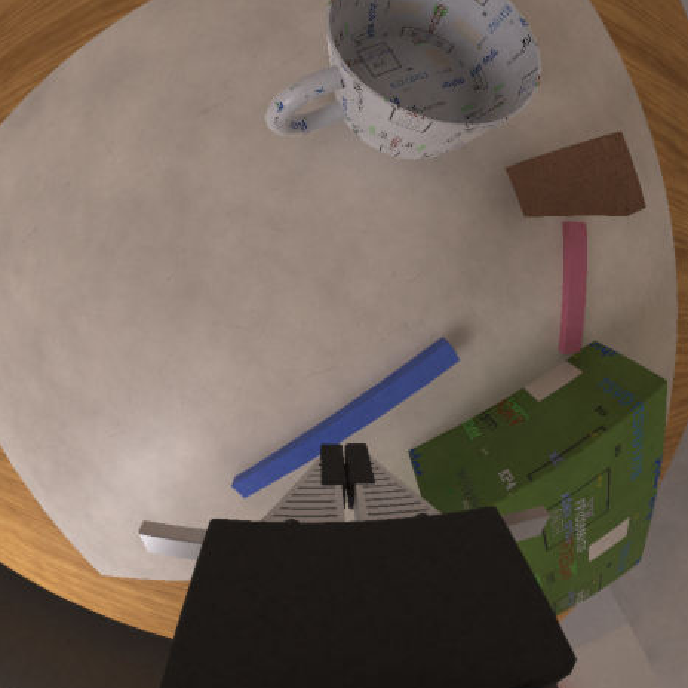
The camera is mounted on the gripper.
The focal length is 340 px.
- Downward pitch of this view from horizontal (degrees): 72
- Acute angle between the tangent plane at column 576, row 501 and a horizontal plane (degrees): 0
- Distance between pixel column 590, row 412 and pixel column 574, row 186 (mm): 111
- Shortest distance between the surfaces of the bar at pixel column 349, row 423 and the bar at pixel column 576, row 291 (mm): 75
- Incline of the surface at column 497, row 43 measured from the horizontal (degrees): 88
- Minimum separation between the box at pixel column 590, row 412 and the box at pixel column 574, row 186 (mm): 94
